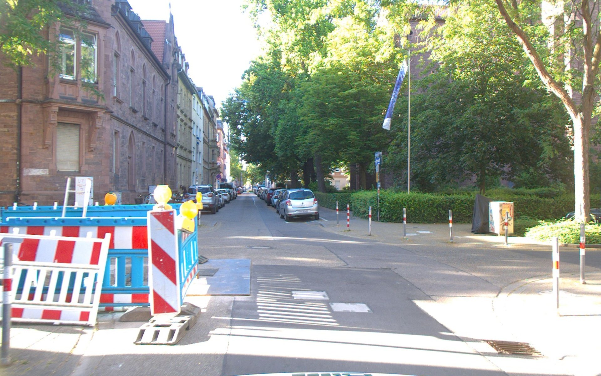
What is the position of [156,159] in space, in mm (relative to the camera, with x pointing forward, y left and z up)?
(35372, 10423, 1701)

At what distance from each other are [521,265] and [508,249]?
3715 millimetres

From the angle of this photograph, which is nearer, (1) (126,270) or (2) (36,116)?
(1) (126,270)

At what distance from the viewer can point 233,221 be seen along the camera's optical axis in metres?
22.9

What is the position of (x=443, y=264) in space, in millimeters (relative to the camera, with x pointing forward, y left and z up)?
(10369, -2828, -1552)

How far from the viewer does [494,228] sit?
17215 millimetres

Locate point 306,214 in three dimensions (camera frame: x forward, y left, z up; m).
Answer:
(24.77, -0.06, -1.39)

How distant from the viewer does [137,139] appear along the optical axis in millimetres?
29353

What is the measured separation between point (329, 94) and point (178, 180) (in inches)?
767

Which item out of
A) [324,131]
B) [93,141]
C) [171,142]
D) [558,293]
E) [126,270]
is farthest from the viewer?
[171,142]

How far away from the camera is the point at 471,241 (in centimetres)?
1564

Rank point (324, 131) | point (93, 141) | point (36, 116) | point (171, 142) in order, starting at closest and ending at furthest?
1. point (36, 116)
2. point (93, 141)
3. point (324, 131)
4. point (171, 142)

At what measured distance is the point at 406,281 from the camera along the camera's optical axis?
8.38 metres

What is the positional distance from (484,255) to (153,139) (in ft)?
87.5

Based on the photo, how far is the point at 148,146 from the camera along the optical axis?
107 ft

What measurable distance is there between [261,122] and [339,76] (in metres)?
21.9

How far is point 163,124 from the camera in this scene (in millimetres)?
38329

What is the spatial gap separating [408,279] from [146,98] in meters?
27.0

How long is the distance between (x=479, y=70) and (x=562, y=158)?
534cm

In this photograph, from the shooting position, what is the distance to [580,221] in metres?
16.5

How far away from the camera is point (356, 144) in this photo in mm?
30860

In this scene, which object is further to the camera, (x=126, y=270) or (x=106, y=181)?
(x=106, y=181)

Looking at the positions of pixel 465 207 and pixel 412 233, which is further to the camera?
pixel 465 207
